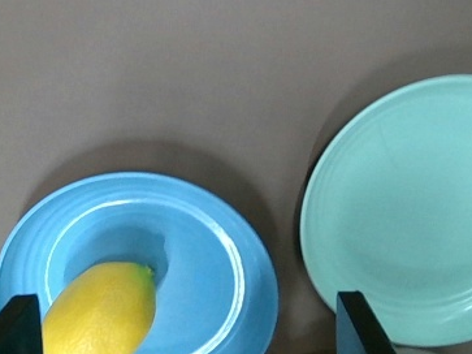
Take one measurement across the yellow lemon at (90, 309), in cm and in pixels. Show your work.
True span ≈ 5.9 cm
Edge pixels: (64, 290), (138, 345)
Span in pixels = √((138 - 64)² + (345 - 290)²) = 92 px
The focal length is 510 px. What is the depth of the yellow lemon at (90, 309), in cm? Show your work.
Depth = focal length · true span / span in pixels = 510 · 5.9 / 92 = 32.7 cm
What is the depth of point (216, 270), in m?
0.362
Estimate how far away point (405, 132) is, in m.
0.341
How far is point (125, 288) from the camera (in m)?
0.320
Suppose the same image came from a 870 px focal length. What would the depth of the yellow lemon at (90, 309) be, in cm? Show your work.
Depth = focal length · true span / span in pixels = 870 · 5.9 / 92 = 55.8 cm
